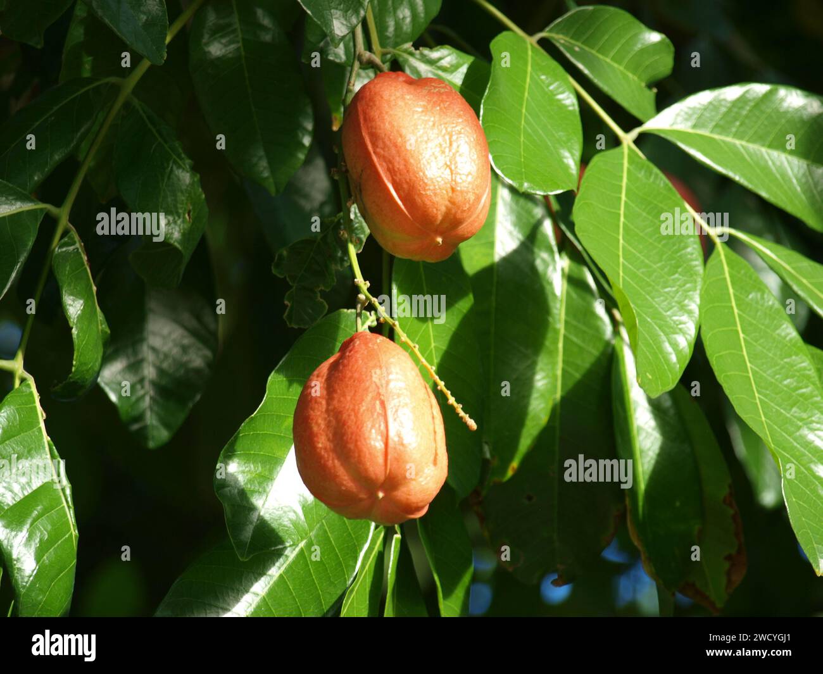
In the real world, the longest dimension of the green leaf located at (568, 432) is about 0.15 metres.
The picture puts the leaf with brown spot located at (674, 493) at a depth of 0.66 metres.
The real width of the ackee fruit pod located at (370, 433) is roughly 0.06 metres.
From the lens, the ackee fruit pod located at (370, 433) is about 0.52 metres away.
